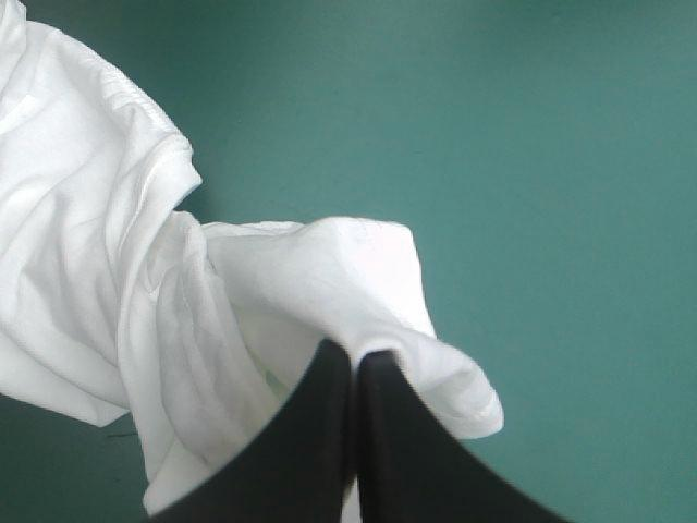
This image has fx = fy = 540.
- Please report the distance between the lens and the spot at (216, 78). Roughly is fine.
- 350 millimetres
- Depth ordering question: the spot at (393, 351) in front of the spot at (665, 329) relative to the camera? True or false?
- true
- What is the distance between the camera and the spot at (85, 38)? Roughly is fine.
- 340 millimetres
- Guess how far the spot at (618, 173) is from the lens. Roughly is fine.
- 386 millimetres
